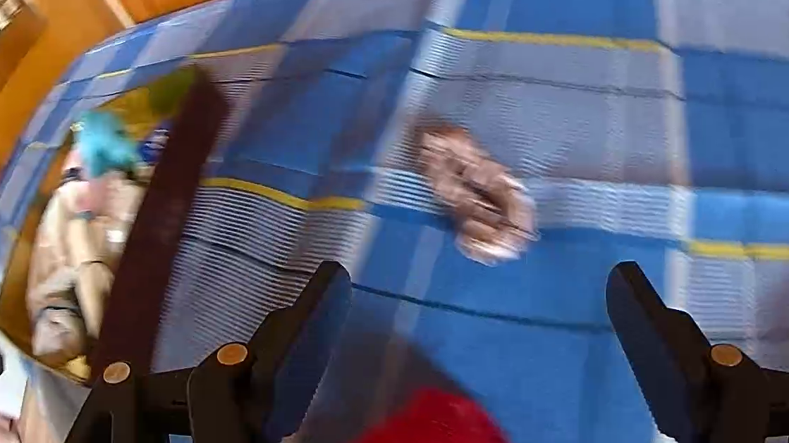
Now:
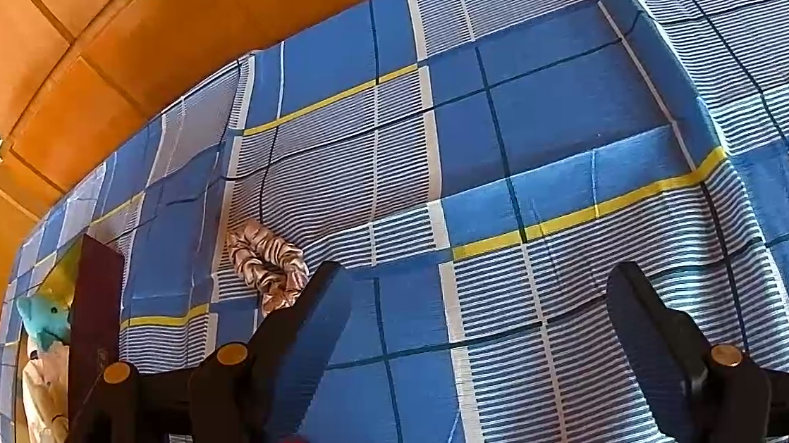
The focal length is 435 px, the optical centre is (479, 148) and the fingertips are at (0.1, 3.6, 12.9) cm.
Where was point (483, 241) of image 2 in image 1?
[713, 243]
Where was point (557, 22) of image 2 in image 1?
out of view
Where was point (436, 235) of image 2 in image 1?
[672, 221]
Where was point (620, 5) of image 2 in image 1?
out of view
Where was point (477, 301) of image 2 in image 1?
[701, 296]
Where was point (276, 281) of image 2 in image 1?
[487, 209]
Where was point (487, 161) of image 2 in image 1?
[726, 170]
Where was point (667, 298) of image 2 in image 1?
out of view
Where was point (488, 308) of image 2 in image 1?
[710, 306]
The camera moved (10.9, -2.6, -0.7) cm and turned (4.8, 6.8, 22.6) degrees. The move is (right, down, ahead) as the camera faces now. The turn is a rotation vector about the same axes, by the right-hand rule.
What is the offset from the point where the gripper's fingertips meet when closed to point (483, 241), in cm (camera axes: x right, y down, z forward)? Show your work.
Same point in image 1: (713, 243)
Lens distortion: too large to triangulate
Estimated depth: about 21.3 cm
Right of the camera = (x - centre x) * depth / focal length = (483 - 479) * 21.3 / 435 = 0.2 cm
Down from the camera = (y - centre y) * depth / focal length = (241 - 148) * 21.3 / 435 = 4.6 cm
From the fingertips = (right, down, depth) - fingertips = (0.2, 4.6, 21.3) - (0.1, 3.6, 12.9) = (0.1, 1.0, 8.4) cm
Would closing now pinch that exact spot? no
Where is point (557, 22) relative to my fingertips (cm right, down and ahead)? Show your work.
Same point in image 1: out of view, so can't triangulate
Estimated depth: about 28.9 cm
Right of the camera: about 5.4 cm
Down from the camera: about -8.8 cm
From the fingertips = (right, down, depth) - fingertips = (5.4, -8.8, 28.9) - (0.1, 3.6, 12.9) = (5.3, -12.4, 16.0) cm
Would closing now pinch that exact spot? no
